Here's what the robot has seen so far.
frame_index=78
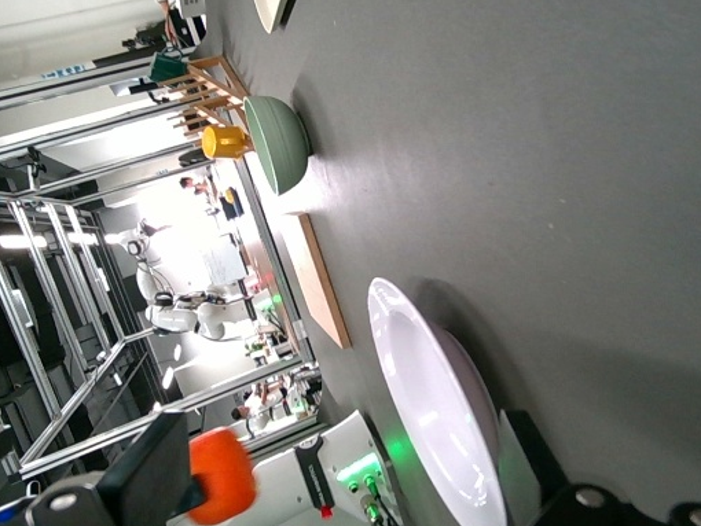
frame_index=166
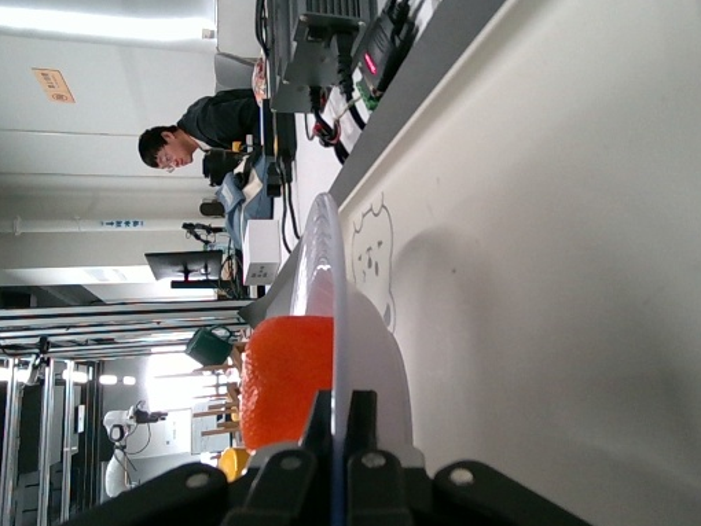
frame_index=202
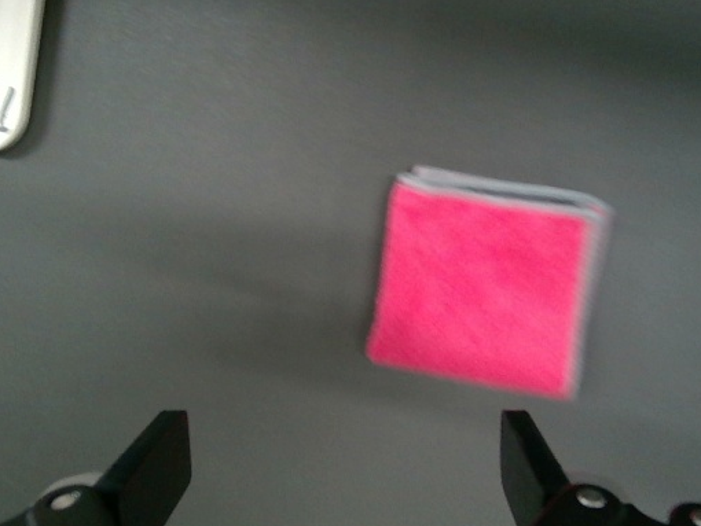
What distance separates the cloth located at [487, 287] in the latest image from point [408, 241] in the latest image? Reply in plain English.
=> The vector from the cloth located at [487, 287] in the latest image to point [408, 241] in the latest image has a length of 5.3 cm.
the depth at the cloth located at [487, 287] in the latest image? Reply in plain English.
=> From the look of it, the cloth located at [487, 287] in the latest image is 30.9 cm from the camera.
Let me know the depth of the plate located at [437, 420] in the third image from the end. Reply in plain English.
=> From where the picture was taken, the plate located at [437, 420] in the third image from the end is about 48.0 cm away.
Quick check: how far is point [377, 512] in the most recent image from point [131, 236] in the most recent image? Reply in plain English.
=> The direct distance between point [377, 512] in the most recent image and point [131, 236] in the most recent image works out to 24.8 cm.
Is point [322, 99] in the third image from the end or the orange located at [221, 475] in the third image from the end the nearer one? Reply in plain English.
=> Depth-wise, of point [322, 99] in the third image from the end and the orange located at [221, 475] in the third image from the end, the nearer is the orange located at [221, 475] in the third image from the end.
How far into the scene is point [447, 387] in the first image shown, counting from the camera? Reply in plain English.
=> Looking through the camera, point [447, 387] in the first image shown is about 43.3 cm away.
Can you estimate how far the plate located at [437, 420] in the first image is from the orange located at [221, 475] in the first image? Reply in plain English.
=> The straight-line distance between the orange located at [221, 475] in the first image and the plate located at [437, 420] in the first image is 20.4 cm.
